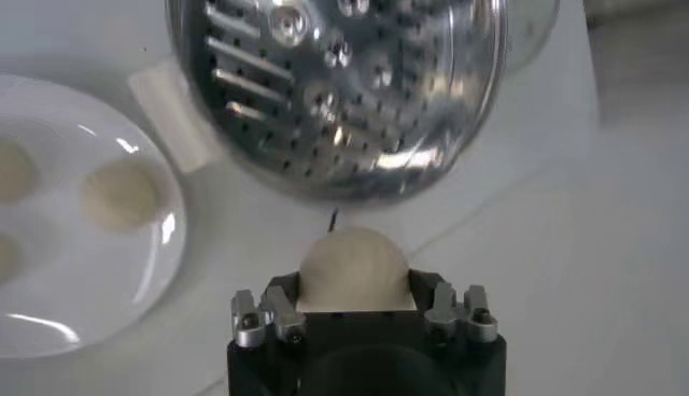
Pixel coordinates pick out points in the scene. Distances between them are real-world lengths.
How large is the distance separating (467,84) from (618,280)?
41.1cm

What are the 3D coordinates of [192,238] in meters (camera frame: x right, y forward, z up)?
(-0.211, 0.480, -0.049)

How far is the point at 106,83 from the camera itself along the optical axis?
0.414 meters

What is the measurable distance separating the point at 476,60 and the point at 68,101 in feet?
1.421

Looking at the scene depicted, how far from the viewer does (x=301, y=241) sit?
0.537m

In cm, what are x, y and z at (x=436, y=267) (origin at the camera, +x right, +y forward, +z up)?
(15.5, 62.6, -11.4)

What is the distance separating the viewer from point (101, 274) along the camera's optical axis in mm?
443

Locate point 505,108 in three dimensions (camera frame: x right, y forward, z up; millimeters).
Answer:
(273, 618, 163)

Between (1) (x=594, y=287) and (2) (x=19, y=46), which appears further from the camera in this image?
(1) (x=594, y=287)

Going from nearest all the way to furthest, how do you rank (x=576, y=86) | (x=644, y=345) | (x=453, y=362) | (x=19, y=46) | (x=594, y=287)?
(x=453, y=362) → (x=19, y=46) → (x=644, y=345) → (x=594, y=287) → (x=576, y=86)

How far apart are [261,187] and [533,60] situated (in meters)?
0.517

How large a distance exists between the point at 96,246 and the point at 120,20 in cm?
27.0

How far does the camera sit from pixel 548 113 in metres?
0.656

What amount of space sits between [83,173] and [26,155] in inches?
2.14

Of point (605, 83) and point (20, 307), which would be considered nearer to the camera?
point (20, 307)

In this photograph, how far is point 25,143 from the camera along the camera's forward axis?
0.390m

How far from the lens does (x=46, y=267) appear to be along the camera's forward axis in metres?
0.422

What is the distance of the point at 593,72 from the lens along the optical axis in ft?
2.247

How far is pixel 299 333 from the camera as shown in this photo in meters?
0.144

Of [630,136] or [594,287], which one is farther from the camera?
[630,136]

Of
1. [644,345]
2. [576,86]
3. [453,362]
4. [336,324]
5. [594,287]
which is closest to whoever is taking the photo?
[453,362]

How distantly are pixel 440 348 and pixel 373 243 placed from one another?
0.103 metres

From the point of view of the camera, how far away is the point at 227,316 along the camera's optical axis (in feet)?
1.694
